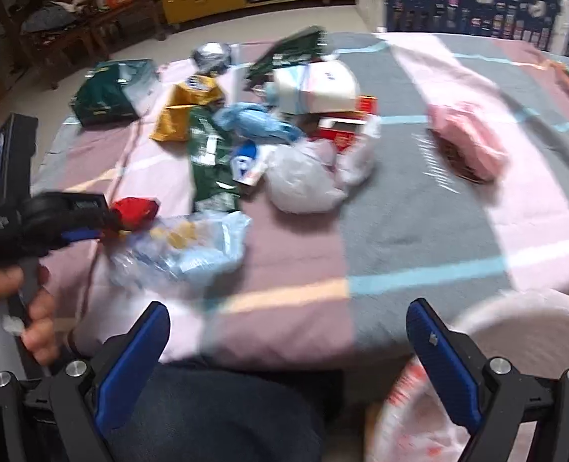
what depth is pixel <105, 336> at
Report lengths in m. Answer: 0.240
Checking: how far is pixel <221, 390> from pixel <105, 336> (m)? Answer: 0.135
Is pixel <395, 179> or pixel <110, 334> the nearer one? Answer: pixel <110, 334>
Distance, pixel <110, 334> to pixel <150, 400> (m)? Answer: 0.115
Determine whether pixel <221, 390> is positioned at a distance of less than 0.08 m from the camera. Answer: no
